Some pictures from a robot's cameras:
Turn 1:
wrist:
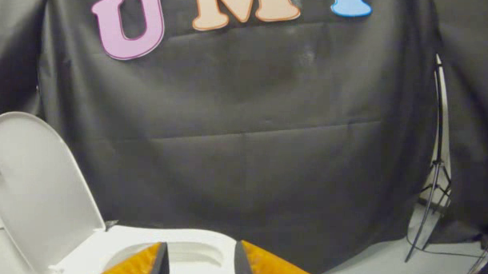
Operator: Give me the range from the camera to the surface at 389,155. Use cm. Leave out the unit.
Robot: 77.3
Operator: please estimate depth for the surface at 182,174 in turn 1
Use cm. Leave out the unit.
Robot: 80.3
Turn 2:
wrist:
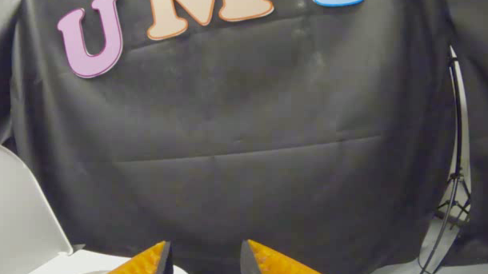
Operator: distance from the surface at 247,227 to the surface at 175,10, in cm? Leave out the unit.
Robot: 71.7
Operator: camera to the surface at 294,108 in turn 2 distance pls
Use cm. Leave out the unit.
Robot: 61.4
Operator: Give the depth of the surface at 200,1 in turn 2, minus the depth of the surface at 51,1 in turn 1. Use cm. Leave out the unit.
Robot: -10.7
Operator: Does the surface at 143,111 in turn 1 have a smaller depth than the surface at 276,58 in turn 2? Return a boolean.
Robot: false
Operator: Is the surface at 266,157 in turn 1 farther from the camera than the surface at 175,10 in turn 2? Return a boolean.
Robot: true
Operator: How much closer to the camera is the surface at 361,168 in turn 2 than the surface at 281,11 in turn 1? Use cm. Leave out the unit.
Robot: 10.8
